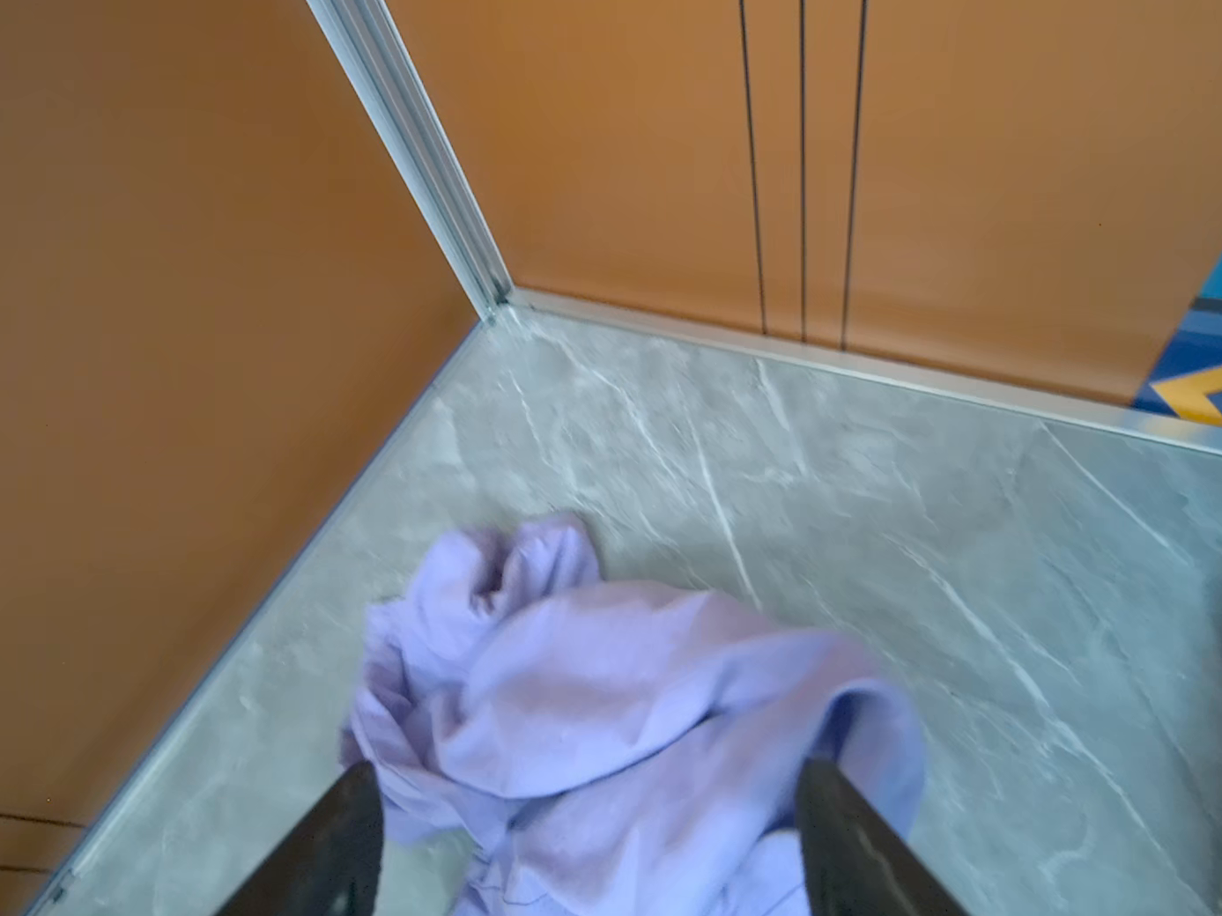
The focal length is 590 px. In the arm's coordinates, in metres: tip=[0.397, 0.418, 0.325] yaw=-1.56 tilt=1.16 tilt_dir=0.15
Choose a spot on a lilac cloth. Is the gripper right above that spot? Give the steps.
Lilac cloth: pixel (548, 737)
Going straight down, the gripper lands at: (759, 903)
Error right in the image: about -0.094 m
Error up in the image: about 0.068 m
Image right, in the arm's axes = (cos(yaw), sin(yaw)) = (cos(-1.56), sin(-1.56)) = (0.011, -1.000)
Image up, in the arm's axes = (-sin(yaw), cos(yaw)) = (1.000, 0.011)
Move = error right * image right + error up * image up = -0.094 * (0.011, -1.000) + 0.068 * (1.000, 0.011) = (0.067, 0.095) m
New position = tip + move = (0.397, 0.418) + (0.067, 0.095) = (0.464, 0.513) m
Distance to move = sqrt(0.067^2 + 0.095^2) = 0.116 m
Lined up (within 0.02 m)? 0.116 >= 0.02, so no
